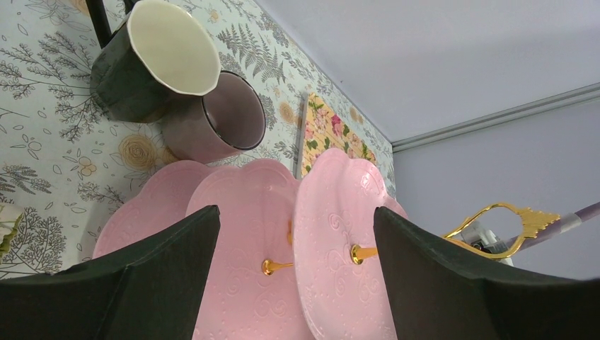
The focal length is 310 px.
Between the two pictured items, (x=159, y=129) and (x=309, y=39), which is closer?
(x=159, y=129)

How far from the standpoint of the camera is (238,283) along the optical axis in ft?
0.824

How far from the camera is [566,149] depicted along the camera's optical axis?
0.737 meters

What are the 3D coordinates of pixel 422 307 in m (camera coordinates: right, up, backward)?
(0.037, -0.041, -0.092)

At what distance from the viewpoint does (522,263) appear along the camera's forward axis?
2.318 feet

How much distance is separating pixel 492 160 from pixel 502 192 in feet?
0.314

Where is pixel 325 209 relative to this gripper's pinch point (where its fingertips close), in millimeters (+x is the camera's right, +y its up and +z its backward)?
(18, -5, -54)

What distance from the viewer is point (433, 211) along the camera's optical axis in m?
0.877

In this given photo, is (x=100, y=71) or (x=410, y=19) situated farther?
(x=410, y=19)

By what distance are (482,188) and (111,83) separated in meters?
0.871

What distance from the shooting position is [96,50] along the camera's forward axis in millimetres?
307

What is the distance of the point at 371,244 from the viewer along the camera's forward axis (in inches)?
9.17

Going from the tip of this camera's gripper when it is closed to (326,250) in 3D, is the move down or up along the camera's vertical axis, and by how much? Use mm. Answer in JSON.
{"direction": "down", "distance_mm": 30}

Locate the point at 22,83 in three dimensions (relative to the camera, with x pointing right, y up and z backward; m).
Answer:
(-0.234, 0.076, -0.253)

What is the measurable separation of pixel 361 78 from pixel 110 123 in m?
0.588

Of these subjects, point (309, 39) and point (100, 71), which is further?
point (309, 39)

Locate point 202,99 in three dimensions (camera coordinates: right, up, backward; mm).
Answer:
(-95, 70, -290)

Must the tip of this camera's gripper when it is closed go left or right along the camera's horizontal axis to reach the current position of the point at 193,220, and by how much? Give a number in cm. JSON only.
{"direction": "left", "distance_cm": 4.0}

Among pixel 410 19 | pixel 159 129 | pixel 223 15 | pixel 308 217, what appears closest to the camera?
pixel 308 217

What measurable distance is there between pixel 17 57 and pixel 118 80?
9.5 centimetres

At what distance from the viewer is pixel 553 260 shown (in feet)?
2.213

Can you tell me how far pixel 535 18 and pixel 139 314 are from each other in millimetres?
788

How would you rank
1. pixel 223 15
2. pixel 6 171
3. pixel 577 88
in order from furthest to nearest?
pixel 577 88 > pixel 223 15 > pixel 6 171

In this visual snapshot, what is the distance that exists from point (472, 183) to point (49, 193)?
0.903 meters

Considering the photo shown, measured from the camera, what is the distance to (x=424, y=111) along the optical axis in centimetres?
86.2

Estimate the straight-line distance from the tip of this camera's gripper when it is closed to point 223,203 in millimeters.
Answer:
111

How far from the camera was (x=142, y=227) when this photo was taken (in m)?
0.290
